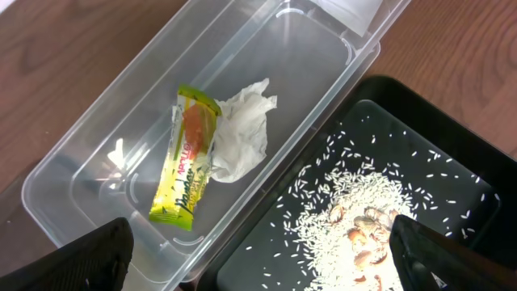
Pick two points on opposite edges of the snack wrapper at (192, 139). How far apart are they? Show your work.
Actual size ≈ 12.6 cm
Edges: (172, 224), (203, 93)
Size in pixels = sqrt((203 - 172)^2 + (224 - 93)^2) = 135 px
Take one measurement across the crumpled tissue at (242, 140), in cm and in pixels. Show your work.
Actual size ≈ 9.3 cm
Edges: (238, 178), (249, 86)
Size in pixels = sqrt((249 - 238)^2 + (178 - 86)^2) = 93 px
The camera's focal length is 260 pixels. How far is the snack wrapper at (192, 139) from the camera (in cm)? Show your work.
Distance = focal length * actual size / size in pixels = 260 * 12.6 / 135 = 24.3 cm
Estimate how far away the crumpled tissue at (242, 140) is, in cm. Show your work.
Distance = focal length * actual size / size in pixels = 260 * 9.3 / 93 = 26.0 cm
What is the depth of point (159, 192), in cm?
24.3
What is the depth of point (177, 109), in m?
0.24
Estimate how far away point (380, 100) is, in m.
0.27
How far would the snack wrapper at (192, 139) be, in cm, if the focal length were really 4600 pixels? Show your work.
Distance = focal length * actual size / size in pixels = 4600 * 12.6 / 135 = 429.3 cm
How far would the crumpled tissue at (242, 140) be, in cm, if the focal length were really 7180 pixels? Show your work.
Distance = focal length * actual size / size in pixels = 7180 * 9.3 / 93 = 718.0 cm
